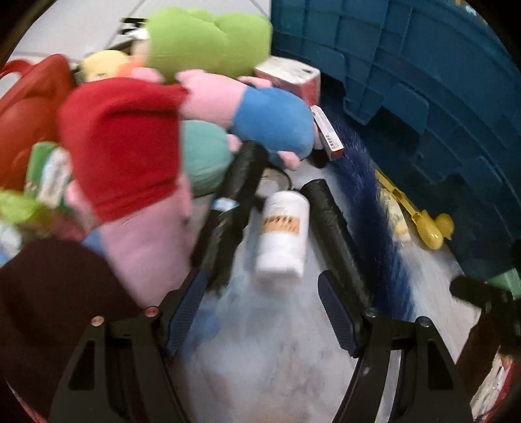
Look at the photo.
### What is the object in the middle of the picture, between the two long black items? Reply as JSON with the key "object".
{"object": "small white bottle with an orange label band"}

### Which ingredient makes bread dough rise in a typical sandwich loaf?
Yeast

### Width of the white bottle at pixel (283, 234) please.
That'd be about 41 mm.

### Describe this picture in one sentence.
Two dark gripper fingers reach towards a cluttered pile of items on a pale surface, including soft toys, a small container and long black objects, with a dark blue basket-like object at the upper right.

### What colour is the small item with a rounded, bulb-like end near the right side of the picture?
Yellow

